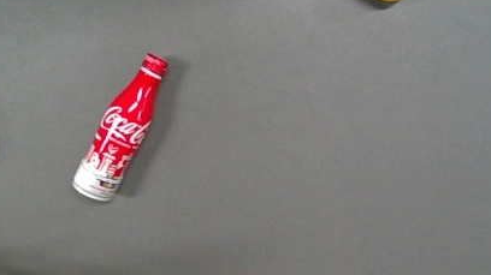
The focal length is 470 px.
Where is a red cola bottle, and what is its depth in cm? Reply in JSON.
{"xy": [119, 132], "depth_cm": 57.2}
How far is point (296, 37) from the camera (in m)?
0.582
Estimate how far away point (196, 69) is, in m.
0.588
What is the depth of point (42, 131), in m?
0.598
